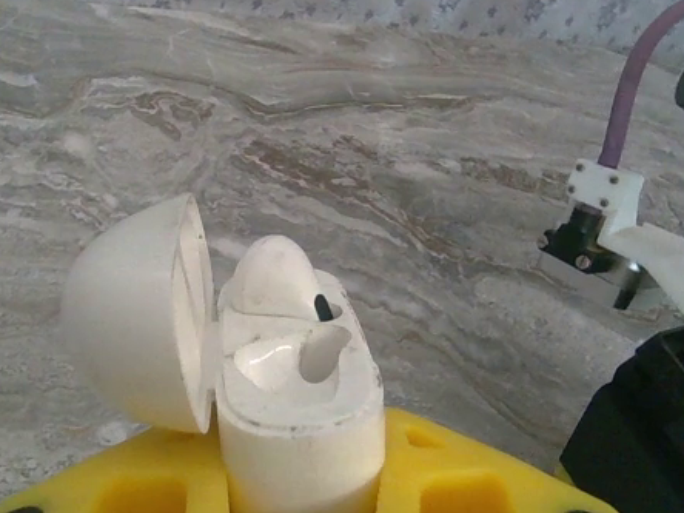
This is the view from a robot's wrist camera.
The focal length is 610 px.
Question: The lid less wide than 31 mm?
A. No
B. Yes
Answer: B

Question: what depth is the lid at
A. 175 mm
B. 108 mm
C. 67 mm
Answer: C

